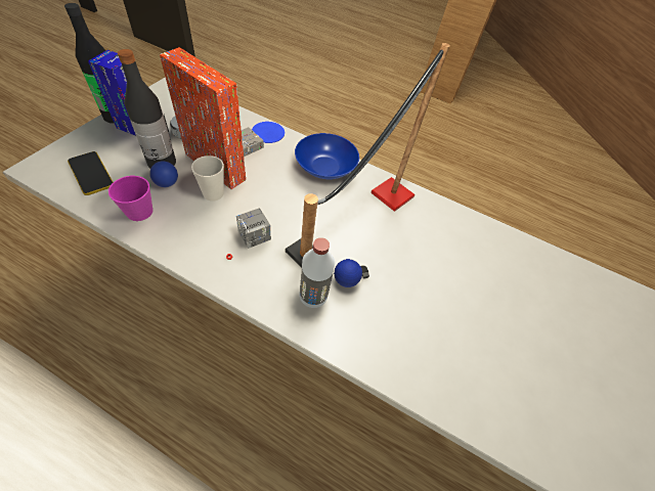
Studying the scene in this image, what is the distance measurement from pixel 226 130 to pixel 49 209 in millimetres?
1329

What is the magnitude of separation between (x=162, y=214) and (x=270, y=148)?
371 mm

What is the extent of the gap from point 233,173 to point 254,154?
148 millimetres

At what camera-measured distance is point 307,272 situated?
70.2 cm

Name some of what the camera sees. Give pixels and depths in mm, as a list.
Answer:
- box (254, 227): 845 mm
- bowl (326, 155): 1099 mm
- bottle (316, 274): 695 mm

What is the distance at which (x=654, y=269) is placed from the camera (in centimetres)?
184.1

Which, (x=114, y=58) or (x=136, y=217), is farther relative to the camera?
(x=114, y=58)

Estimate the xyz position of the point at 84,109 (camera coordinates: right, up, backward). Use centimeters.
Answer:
(-139.1, 77.6, -209.9)

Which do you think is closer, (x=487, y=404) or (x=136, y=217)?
(x=487, y=404)

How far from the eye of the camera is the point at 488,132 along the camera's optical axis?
94.04 inches

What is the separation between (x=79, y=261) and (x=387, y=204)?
1.323m

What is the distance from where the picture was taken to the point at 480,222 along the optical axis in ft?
3.317

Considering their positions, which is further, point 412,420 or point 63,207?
point 412,420

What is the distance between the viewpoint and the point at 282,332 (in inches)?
30.10

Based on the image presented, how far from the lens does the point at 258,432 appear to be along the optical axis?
4.030 feet

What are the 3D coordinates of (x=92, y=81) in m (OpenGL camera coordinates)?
(-0.631, 0.441, -0.985)

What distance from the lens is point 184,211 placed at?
0.926m

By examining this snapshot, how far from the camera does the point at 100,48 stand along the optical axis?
0.952 metres
